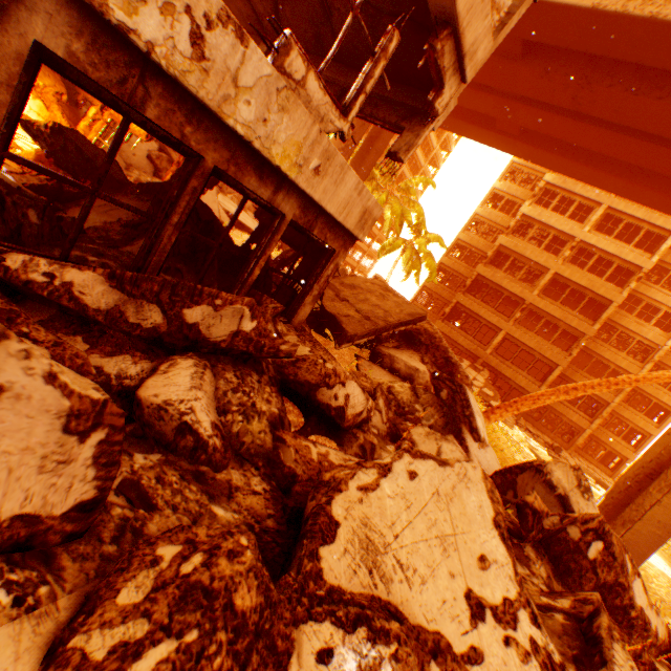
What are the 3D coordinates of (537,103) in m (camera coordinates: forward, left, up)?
(18.81, -11.32, 13.02)

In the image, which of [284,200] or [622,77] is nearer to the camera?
[284,200]

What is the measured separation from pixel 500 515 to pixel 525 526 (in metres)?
0.77

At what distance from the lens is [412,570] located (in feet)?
7.58

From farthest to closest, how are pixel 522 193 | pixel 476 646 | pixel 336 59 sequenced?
pixel 522 193 → pixel 336 59 → pixel 476 646

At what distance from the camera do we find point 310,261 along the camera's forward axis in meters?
6.43

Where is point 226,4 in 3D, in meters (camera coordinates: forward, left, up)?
(8.20, 2.65, 8.08)

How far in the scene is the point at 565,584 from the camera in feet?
11.1

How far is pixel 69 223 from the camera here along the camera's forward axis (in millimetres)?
4469

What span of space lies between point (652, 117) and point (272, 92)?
20318mm

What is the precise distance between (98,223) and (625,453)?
4280 cm

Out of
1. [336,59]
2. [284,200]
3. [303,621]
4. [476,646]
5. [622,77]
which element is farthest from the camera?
[622,77]

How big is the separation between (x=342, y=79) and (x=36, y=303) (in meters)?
7.13

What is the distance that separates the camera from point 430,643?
2.04 m

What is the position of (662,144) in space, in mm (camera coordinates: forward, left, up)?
(16141, -15712, 9205)

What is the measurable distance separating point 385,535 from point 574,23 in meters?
20.1

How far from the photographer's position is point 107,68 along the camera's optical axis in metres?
2.47

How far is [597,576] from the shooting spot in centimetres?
336

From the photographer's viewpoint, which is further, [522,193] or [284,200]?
[522,193]

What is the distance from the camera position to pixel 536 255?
1095 inches

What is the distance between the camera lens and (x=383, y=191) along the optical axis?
83.4 feet

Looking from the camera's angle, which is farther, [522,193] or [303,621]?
[522,193]

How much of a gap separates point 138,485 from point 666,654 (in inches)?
224
